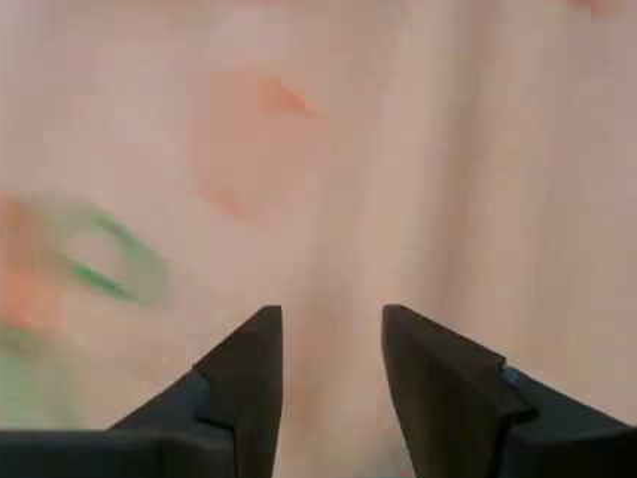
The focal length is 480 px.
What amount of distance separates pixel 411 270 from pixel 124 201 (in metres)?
0.146

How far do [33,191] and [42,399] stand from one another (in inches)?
3.97

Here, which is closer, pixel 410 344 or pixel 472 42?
pixel 410 344

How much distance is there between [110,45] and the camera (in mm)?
242

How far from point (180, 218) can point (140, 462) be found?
20.9cm

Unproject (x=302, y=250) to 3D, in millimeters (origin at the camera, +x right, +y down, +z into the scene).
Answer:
(-8, 6, 237)

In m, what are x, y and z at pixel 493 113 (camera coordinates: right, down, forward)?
(0.090, -0.065, 0.256)

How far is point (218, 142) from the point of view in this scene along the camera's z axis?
0.241 m

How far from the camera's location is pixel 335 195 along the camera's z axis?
24.3 cm

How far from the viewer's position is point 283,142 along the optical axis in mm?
244

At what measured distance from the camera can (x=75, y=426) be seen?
216mm

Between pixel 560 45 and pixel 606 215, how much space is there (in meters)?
0.093

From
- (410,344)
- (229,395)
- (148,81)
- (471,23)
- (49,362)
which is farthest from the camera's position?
(471,23)

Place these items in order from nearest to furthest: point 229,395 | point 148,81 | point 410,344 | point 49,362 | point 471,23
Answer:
point 229,395, point 410,344, point 49,362, point 148,81, point 471,23

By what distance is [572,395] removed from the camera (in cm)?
24.1

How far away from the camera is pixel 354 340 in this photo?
234 mm

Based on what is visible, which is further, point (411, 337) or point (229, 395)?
point (411, 337)

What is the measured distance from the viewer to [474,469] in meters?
0.067

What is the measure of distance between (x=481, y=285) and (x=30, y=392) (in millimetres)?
223

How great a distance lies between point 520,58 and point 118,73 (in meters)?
0.209

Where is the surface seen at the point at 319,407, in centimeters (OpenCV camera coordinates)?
(0.0, 8.0, 22.8)

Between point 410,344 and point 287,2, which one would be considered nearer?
point 410,344

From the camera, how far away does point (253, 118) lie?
24.4cm
